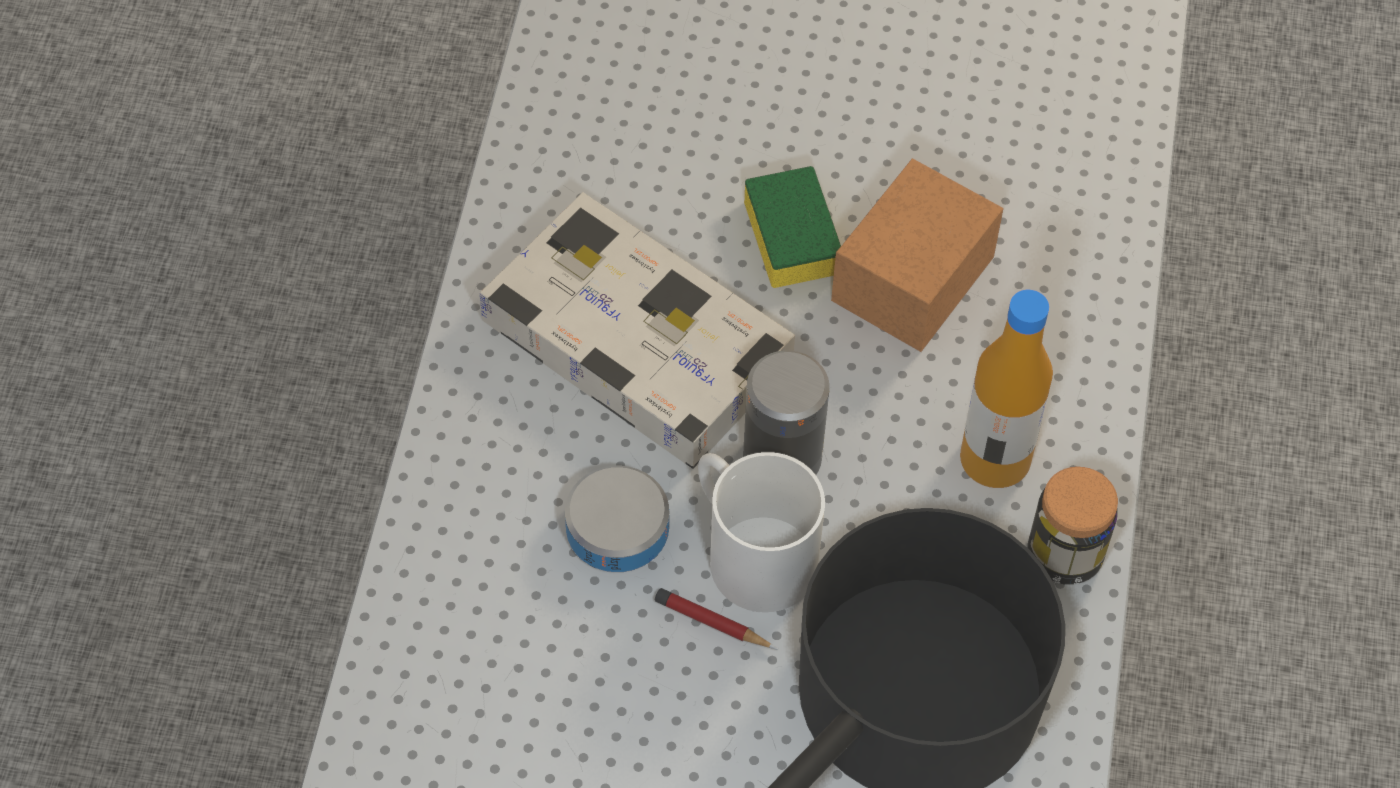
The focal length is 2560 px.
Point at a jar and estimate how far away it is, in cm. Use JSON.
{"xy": [1074, 524], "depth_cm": 200.9}
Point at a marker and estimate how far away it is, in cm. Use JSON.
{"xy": [710, 618], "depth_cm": 205.4}
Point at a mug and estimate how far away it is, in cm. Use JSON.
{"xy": [763, 517], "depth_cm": 211.2}
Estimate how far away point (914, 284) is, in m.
2.147
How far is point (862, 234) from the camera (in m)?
2.173
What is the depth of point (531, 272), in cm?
218.6
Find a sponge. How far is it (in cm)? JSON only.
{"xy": [792, 226], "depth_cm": 222.6}
